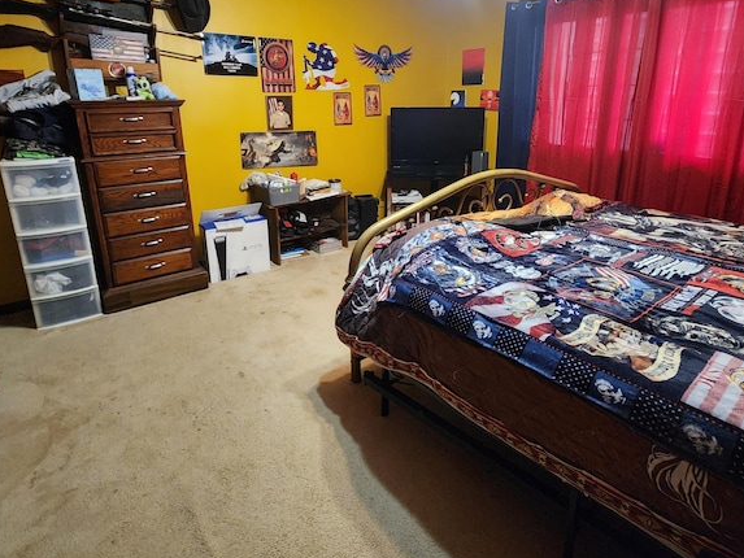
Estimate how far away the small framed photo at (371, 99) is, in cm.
411.7
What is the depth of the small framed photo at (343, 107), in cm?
394.1
